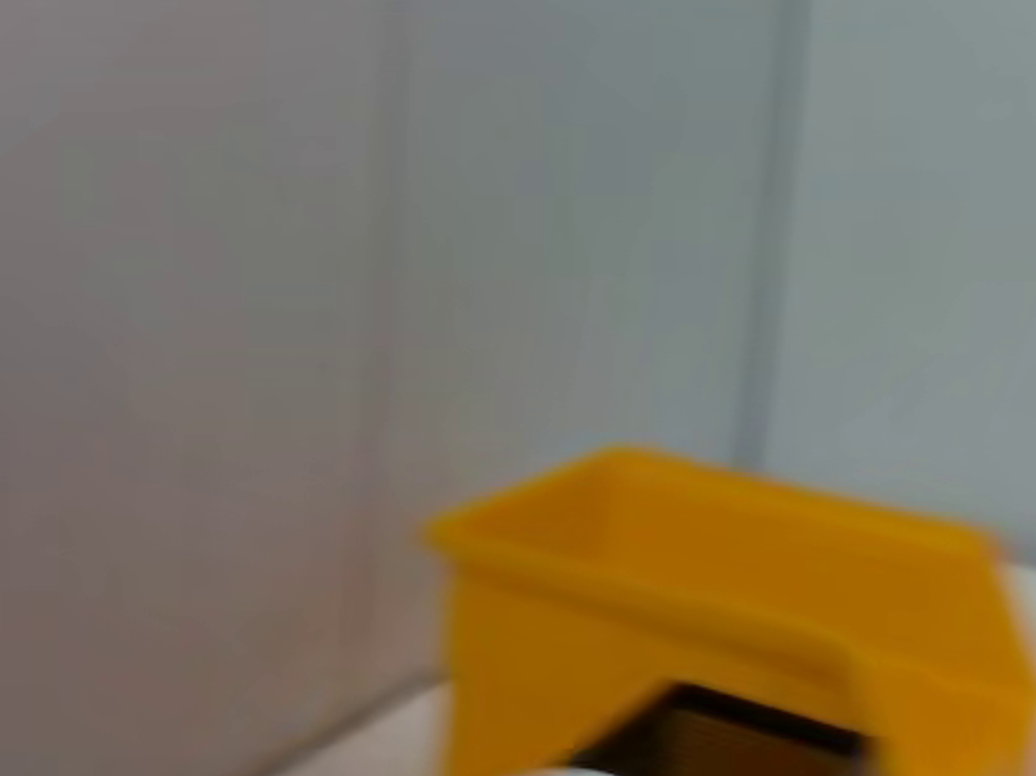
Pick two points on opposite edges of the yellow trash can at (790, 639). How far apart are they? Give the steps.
True size ~ 23.0 cm
Endpoints: (449, 625), (1030, 650)
Size in the image = sqrt((1030 - 449)**2 + (650 - 625)**2) = 582 px
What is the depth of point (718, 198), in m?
0.960
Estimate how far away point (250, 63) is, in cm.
57.5
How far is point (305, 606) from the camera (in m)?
0.653
